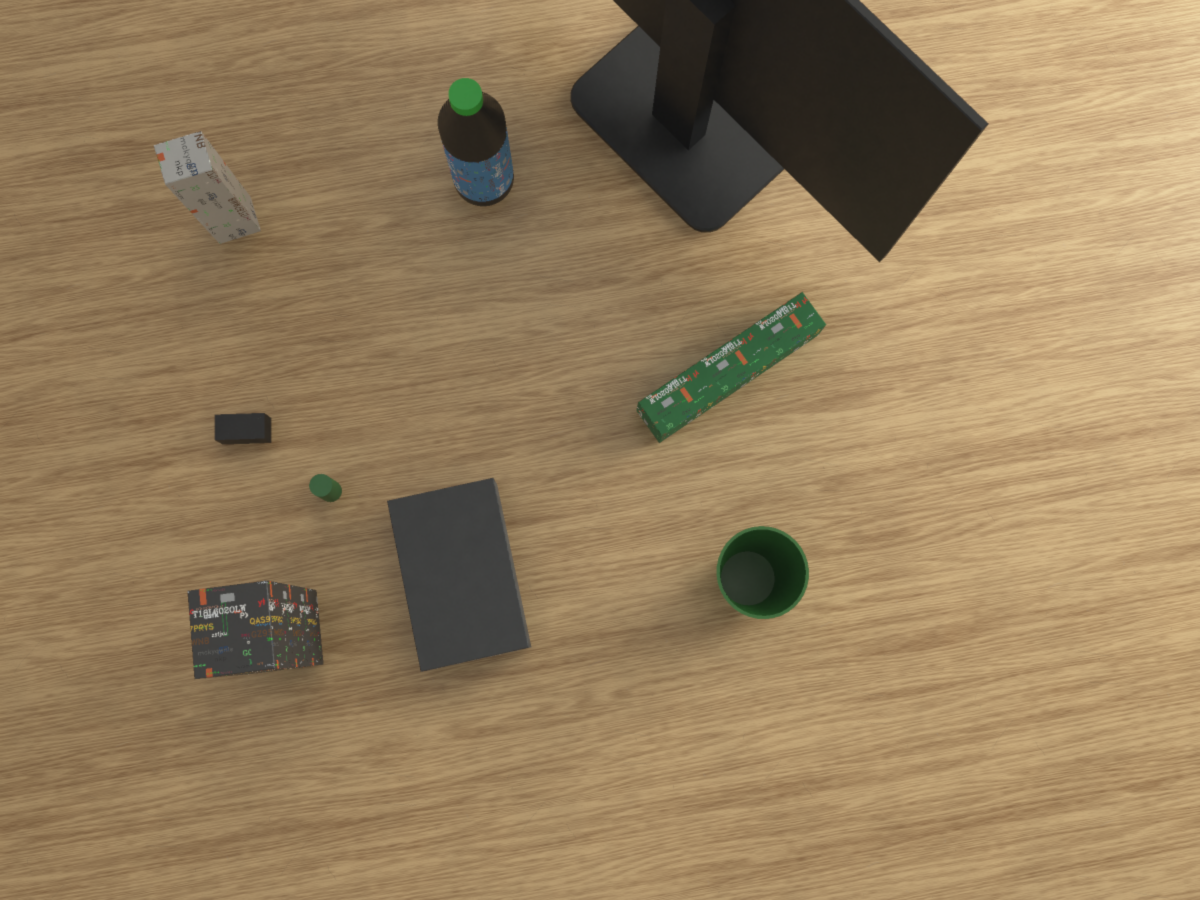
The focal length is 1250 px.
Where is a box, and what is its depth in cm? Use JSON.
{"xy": [207, 187], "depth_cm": 116.3}
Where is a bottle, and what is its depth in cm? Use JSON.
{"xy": [476, 144], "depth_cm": 115.9}
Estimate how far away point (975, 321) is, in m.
1.29
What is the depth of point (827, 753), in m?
1.23
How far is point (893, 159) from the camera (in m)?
1.03
